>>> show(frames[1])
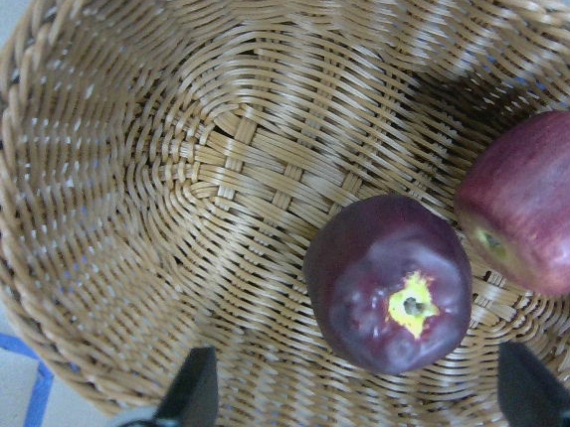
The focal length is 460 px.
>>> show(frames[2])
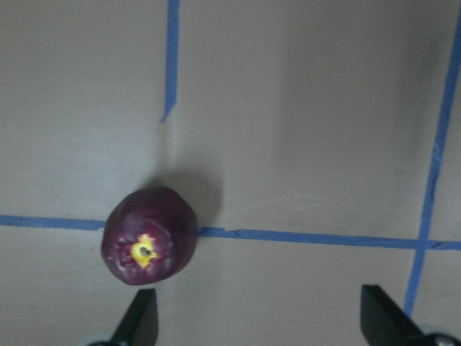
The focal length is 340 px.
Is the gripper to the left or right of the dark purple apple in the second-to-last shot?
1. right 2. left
2
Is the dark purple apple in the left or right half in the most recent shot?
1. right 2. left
2
